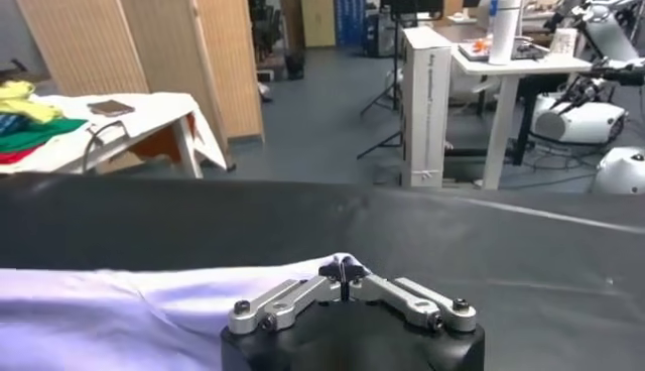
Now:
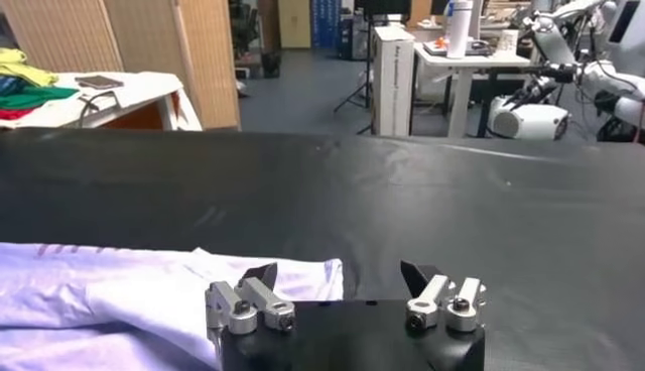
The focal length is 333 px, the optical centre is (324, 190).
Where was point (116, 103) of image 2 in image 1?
[125, 133]
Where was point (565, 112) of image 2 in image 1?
[622, 110]
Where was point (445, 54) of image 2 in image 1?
[487, 60]
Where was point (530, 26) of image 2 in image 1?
[581, 16]
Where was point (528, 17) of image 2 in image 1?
[578, 6]
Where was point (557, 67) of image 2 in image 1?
[621, 66]
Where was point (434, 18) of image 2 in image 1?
[467, 11]
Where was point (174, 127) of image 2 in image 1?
[191, 150]
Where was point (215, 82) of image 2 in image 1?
[237, 89]
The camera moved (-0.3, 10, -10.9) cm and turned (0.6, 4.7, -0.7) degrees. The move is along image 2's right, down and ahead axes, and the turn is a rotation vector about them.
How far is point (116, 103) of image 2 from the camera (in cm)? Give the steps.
Same point in image 1: (125, 133)
Lens distortion: small
Corrected for the turn = (125, 133) rotated by (-0.6, -4.7, 0.7) degrees = (87, 131)
Parallax in x = 87 - 116 = -29 px
Pixels from centre = 87 - 324 = -237 px
Depth = (focal length * move right - pixels from centre * move ahead) / parallax = (333 * (-0.3) - (-237) * (-10.9)) / (-29) = (-99.9 - 2583.3) / (-29) = -2683.2 / (-29) = 92.5 cm
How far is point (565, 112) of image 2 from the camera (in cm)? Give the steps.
Same point in image 1: (622, 110)
Lens distortion: small
Corrected for the turn = (622, 110) rotated by (-0.6, -4.7, 0.7) degrees = (576, 122)
Parallax in x = 576 - 565 = 11 px
Pixels from centre = 576 - 324 = 252 px
Depth = (focal length * move right - pixels from centre * move ahead) / parallax = (333 * (-0.3) - 252 * (-10.9)) / 11 = (-99.9 - (-2746.8)) / 11 = 2646.9 / 11 = 240.6 cm
